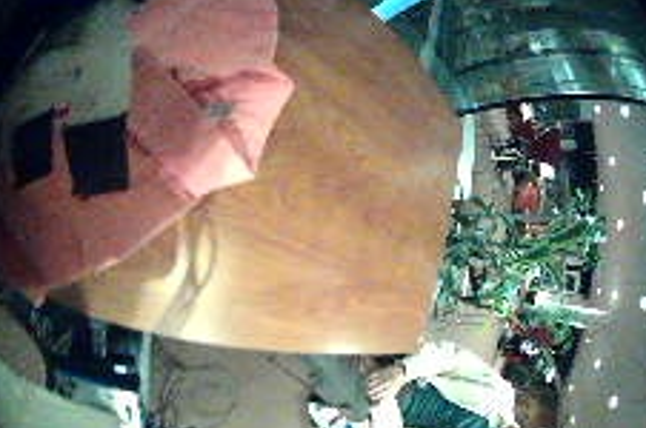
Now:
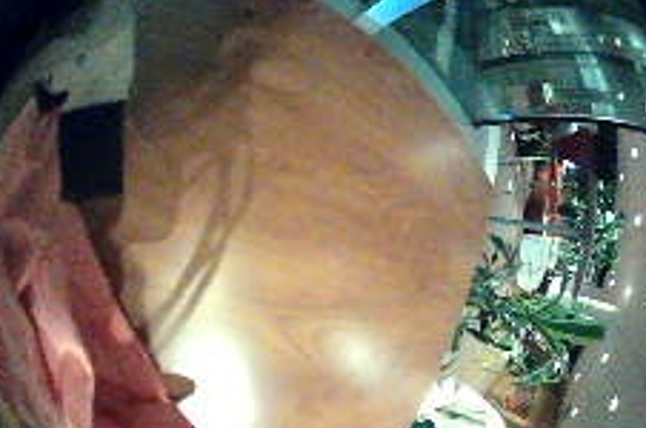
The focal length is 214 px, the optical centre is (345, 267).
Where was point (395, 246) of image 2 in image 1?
[389, 104]
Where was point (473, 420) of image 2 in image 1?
[480, 383]
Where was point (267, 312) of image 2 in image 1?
[307, 87]
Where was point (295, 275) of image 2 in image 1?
[327, 78]
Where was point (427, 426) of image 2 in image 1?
[430, 393]
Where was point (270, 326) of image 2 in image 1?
[307, 96]
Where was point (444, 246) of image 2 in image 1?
[426, 132]
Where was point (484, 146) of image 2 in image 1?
[461, 135]
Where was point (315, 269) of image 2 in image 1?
[339, 82]
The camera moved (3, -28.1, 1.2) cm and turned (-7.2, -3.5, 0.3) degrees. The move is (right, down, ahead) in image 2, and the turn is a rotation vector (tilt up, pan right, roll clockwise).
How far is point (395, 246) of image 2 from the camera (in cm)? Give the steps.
In image 1: (389, 104)
Lens distortion: too large to triangulate
Depth ≈ 24.3 cm
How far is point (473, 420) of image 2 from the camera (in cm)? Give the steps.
In image 1: (480, 383)
Lens distortion: too large to triangulate
Depth ≈ 68.8 cm
